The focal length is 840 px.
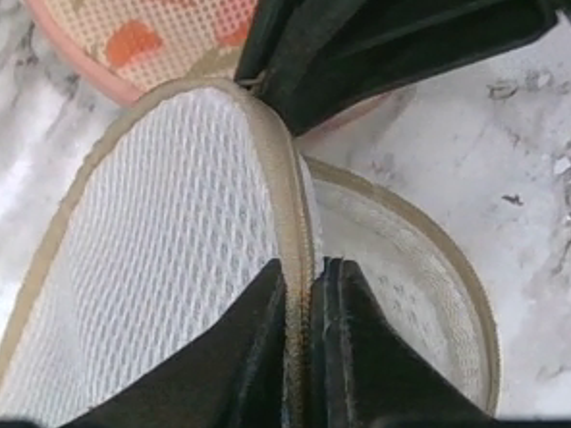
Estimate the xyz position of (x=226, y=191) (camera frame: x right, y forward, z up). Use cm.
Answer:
(-1.2, 17.5, 0.5)

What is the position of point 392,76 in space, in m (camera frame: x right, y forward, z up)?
(0.027, 0.205, 0.034)

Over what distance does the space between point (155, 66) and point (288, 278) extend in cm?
19.5

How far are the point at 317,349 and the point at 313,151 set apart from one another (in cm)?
25.0

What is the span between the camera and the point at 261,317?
112mm

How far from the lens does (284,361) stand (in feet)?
0.351

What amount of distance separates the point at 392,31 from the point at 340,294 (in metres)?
0.084

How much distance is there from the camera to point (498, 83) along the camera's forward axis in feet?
1.155

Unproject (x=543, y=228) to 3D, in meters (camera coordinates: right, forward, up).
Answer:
(0.109, 0.347, -0.006)

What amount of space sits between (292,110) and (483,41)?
0.161 feet

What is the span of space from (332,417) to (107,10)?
0.262m

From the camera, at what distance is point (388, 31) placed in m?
0.184

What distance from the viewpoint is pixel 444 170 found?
1.147 ft

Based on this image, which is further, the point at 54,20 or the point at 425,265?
the point at 54,20

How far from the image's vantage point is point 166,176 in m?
0.201

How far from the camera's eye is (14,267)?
0.349 meters

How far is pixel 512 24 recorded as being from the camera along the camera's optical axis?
0.635 ft

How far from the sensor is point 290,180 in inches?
6.22

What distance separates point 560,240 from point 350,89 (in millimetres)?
177
